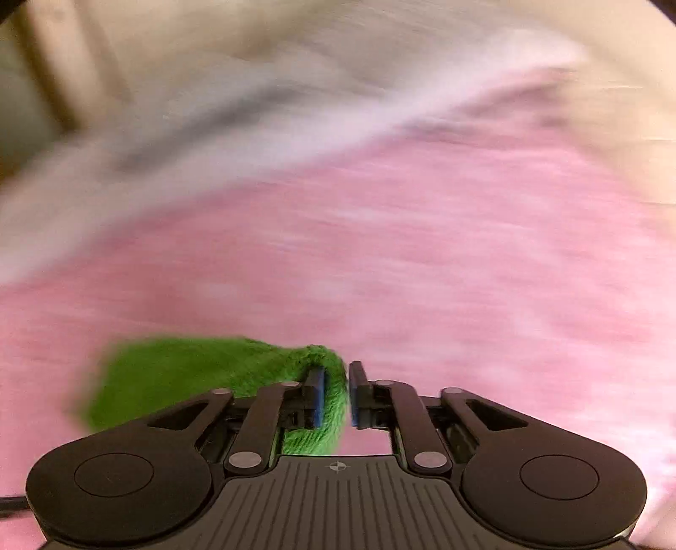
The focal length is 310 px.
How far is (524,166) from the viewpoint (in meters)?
0.537

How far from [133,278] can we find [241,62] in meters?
0.485

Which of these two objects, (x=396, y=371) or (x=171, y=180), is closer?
(x=396, y=371)

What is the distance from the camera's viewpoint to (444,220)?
0.483 metres

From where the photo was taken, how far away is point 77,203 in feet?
1.487

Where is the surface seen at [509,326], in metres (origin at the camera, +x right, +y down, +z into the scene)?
(0.234, 0.041, 0.385)

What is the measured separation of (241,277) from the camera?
459mm

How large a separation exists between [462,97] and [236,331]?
2.063 ft

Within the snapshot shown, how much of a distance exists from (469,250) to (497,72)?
0.439 m

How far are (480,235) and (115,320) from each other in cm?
62.0

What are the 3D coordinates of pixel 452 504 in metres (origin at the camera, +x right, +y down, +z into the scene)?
(0.021, 0.037, 0.045)

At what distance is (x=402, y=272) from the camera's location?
0.442 metres

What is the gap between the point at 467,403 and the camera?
0.275ft

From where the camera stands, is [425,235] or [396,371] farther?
[425,235]

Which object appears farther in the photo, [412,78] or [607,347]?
[412,78]

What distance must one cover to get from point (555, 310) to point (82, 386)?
2.479 ft

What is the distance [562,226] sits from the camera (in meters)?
0.457

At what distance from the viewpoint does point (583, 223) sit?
45.6cm

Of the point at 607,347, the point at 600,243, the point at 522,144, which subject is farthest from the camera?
the point at 522,144

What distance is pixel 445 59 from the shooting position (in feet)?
1.531

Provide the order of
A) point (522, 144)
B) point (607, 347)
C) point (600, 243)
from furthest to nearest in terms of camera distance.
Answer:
point (522, 144) → point (600, 243) → point (607, 347)

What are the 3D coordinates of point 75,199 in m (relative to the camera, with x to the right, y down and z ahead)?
(-0.540, -0.199, 0.459)

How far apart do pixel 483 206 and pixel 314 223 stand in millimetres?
294
